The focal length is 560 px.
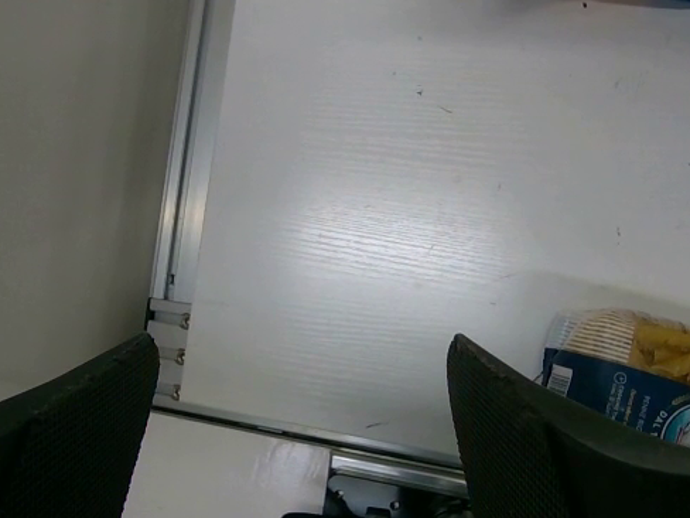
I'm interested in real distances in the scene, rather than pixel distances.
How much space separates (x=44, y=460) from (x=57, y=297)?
41.3cm

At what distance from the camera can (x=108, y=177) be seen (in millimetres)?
457

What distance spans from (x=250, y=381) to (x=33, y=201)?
0.242 m

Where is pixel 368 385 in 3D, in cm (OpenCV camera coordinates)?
(1.7, 9.2, 40.3)

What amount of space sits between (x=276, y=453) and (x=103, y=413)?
31.5cm

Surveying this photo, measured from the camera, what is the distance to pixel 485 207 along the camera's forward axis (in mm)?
399

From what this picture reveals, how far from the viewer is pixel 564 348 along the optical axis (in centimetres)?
34.3

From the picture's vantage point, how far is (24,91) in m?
0.462

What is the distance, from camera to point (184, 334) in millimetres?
441

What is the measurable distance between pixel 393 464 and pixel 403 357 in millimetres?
77

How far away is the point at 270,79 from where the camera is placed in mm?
432

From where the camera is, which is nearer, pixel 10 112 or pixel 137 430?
pixel 137 430

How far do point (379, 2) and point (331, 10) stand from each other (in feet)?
0.121

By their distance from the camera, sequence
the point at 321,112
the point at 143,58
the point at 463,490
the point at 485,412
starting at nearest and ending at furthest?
the point at 485,412 < the point at 463,490 < the point at 321,112 < the point at 143,58

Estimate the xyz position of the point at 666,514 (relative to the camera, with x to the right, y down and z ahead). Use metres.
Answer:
(0.031, 0.024, 0.053)

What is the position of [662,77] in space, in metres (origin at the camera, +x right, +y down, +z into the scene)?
(0.214, -0.123, 0.387)

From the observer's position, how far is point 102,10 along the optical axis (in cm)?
46.3

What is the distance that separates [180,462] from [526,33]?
40.8cm

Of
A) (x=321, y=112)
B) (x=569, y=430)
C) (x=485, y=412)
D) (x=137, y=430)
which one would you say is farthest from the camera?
(x=321, y=112)

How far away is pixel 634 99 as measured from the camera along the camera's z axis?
1.275 ft

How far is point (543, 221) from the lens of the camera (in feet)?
1.287

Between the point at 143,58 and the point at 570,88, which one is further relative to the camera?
the point at 143,58
